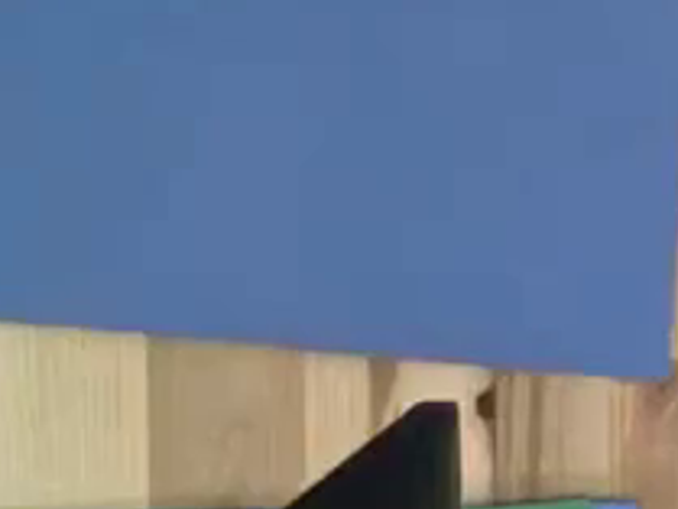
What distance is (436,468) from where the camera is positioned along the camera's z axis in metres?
0.09

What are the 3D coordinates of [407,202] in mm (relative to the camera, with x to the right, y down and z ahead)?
(20, -14, 287)

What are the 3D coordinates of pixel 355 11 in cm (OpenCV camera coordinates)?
(0.6, -6.6, 28.9)

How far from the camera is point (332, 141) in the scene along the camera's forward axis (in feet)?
0.95

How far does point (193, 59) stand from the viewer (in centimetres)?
29.6

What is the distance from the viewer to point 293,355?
0.958 ft

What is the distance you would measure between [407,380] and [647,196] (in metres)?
0.08

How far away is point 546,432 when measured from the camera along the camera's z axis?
281mm

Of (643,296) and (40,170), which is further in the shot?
(40,170)

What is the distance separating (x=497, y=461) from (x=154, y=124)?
0.13m

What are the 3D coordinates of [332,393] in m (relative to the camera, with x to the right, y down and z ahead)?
(-0.001, 0.038, 0.290)

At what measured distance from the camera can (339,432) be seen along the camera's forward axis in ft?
0.95

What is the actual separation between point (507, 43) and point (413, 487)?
0.713ft

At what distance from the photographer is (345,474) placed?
86mm

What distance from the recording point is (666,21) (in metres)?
0.28

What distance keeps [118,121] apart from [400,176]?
0.257 feet

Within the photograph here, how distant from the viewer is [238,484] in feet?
0.97

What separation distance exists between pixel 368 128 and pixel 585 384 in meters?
0.09

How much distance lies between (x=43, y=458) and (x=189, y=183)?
8.7 centimetres

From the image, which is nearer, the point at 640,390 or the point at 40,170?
the point at 640,390
